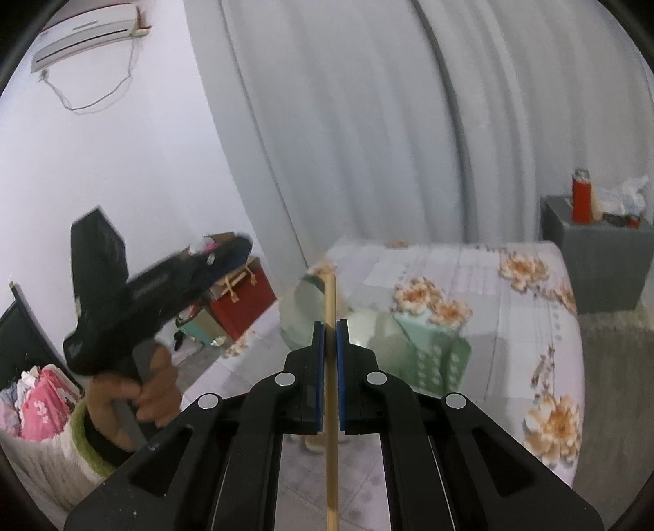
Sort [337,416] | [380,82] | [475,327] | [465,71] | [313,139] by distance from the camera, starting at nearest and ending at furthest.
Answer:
[337,416] < [475,327] < [465,71] < [380,82] < [313,139]

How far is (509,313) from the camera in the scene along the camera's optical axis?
329 mm

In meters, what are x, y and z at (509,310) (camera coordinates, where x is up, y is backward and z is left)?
(-0.068, -0.335, -0.286)

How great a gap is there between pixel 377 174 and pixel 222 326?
109.6cm

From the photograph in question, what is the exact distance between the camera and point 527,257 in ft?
1.389

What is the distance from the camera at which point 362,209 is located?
1160 mm

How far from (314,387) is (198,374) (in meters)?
1.304

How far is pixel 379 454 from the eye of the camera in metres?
0.222

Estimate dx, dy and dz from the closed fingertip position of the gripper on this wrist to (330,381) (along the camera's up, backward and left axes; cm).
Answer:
(-1.5, 2.3, 0.3)

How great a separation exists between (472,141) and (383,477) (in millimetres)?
935

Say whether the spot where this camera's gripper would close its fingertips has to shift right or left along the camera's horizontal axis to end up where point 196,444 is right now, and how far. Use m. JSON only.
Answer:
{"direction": "left", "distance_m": 0.037}

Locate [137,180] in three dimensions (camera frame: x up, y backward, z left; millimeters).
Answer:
(527, -1087, 1178)

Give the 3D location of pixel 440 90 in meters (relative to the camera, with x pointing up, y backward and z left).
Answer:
(0.656, -0.695, -0.390)

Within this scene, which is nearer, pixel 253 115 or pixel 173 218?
pixel 253 115

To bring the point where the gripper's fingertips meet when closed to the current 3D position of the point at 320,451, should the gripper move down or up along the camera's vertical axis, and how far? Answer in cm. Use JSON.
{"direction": "down", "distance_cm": 18.2}

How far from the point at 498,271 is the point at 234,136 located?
1217mm

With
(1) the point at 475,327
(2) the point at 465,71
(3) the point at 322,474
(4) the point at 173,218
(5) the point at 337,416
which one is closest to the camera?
(5) the point at 337,416

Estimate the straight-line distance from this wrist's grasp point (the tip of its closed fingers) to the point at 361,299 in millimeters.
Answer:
365

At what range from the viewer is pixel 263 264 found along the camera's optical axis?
1315 mm

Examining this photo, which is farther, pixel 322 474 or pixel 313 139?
pixel 313 139

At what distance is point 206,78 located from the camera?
32.54 inches

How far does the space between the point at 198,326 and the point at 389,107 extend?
4.431 feet

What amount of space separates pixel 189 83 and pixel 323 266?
1.170 m

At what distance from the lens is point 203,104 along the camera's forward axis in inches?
35.04

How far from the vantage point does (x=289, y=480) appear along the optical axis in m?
0.213

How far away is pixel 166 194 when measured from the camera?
49.92 inches
